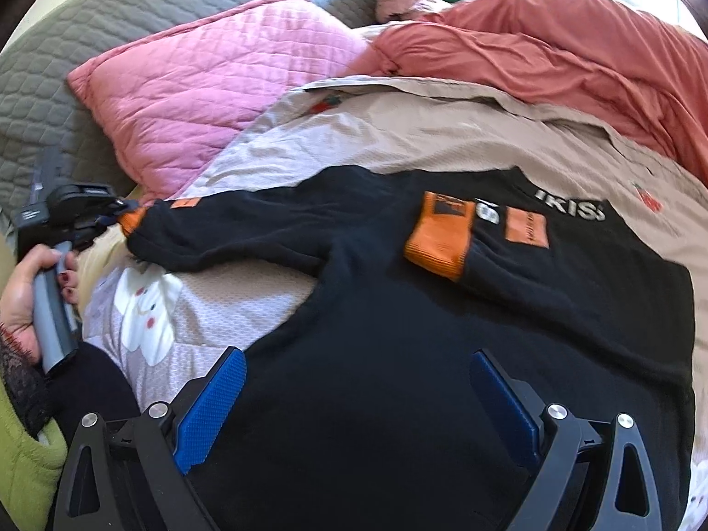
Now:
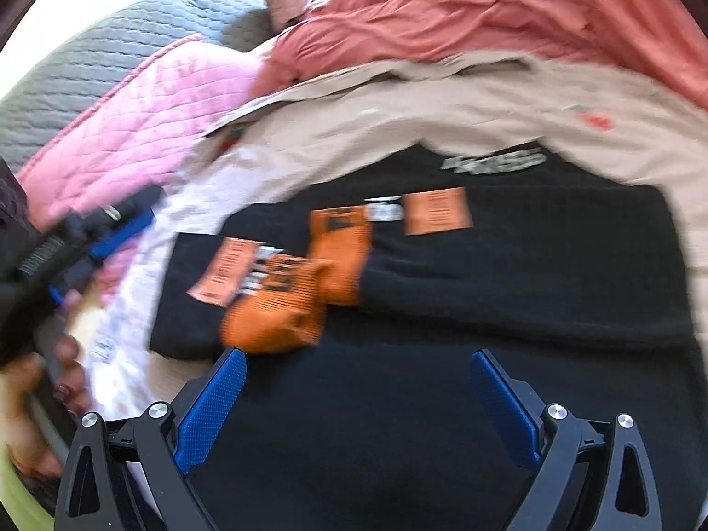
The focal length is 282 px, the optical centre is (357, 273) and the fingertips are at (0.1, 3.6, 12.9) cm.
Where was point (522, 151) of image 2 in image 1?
[592, 205]
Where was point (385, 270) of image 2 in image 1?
[487, 259]
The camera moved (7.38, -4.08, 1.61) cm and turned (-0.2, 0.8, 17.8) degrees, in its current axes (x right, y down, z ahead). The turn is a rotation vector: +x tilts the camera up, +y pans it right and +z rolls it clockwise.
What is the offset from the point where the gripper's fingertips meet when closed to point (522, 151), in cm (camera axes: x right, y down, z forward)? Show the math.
Same point in image 1: (592, 205)
Lens distortion: too large to triangulate
Estimated depth ≈ 21.5 cm
Right of the camera ≈ 15.5 cm
Down from the camera ≈ -11.5 cm
From the fingertips = (right, down, depth) − fingertips = (15.5, -11.5, 21.5) − (0.1, 3.6, 12.9) = (15.4, -15.1, 8.6) cm
Between the fingers? no
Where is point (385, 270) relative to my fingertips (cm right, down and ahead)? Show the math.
Same point in image 1: (487, 259)
Lens distortion: too large to triangulate
Estimated depth ≈ 19.2 cm
Right of the camera = (x − centre x) × depth / focal length = (385 − 357) × 19.2 / 282 = 1.9 cm
Down from the camera = (y − centre y) × depth / focal length = (270 − 273) × 19.2 / 282 = -0.2 cm
From the fingertips = (right, down, depth) − fingertips = (1.9, -0.2, 19.2) − (0.1, 3.6, 12.9) = (1.8, -3.8, 6.3) cm
Between the fingers? no
